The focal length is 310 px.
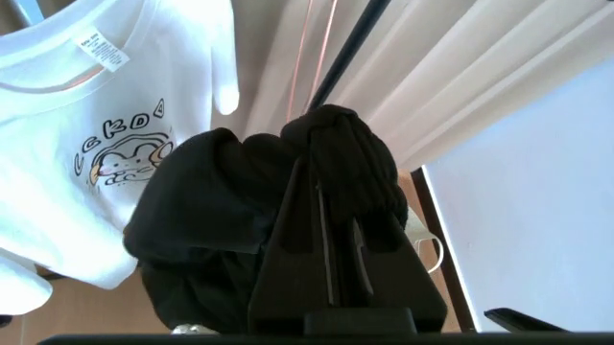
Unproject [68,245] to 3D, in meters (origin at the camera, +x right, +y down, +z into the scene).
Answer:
(-0.384, 0.119, 0.511)

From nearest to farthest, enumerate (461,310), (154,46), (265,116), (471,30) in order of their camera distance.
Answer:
(154,46)
(471,30)
(265,116)
(461,310)

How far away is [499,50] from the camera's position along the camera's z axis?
83.9cm

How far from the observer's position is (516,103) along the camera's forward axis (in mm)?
1135

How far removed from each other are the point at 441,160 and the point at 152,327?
1411 mm

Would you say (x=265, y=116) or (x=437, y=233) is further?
(x=437, y=233)

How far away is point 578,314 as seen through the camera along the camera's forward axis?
3.390 ft

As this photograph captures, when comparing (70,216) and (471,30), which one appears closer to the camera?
(70,216)

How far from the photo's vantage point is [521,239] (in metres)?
1.192

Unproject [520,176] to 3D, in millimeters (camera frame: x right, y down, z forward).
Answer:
(820, 13, 1184)

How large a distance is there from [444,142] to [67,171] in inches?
54.24

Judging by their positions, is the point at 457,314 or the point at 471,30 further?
the point at 457,314

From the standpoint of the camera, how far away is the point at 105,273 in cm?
73.0

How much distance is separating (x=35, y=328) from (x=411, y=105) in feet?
4.600

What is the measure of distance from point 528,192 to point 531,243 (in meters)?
0.192

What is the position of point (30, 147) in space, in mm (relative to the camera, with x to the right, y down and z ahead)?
(-289, -28, 331)

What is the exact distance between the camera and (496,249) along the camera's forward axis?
1.290 m

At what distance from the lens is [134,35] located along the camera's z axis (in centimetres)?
36.8

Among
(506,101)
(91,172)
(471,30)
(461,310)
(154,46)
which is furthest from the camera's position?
(461,310)

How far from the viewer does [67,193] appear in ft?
1.412

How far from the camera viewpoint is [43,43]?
28.1cm

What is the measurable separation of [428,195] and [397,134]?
53.5cm

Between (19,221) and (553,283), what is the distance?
1.451 meters
